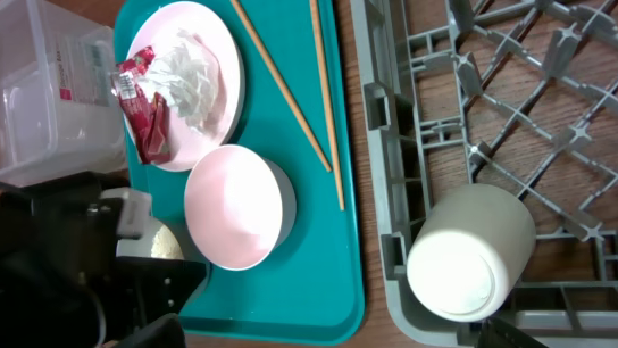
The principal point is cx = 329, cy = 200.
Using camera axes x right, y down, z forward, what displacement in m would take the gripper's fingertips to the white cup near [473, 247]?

(0.077, -0.010, 0.101)

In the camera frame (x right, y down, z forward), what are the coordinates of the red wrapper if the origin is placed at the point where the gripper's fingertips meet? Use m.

(-0.213, -0.139, 0.333)

